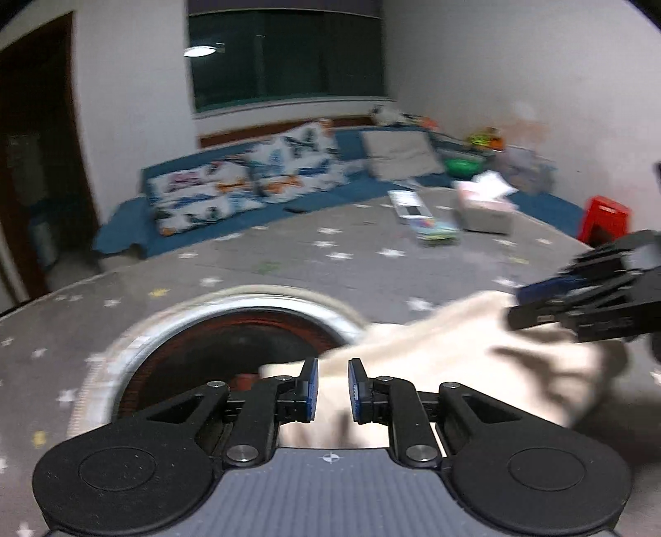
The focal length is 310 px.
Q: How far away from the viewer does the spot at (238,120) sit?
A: 2.08m
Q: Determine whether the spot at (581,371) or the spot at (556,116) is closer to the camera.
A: the spot at (581,371)
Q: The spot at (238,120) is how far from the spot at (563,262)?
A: 2.41m
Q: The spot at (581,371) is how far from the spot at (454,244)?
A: 0.27m
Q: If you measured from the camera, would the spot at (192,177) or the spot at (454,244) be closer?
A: the spot at (454,244)
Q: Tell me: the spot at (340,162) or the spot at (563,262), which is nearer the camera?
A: the spot at (563,262)
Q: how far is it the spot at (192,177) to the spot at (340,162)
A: 0.98m
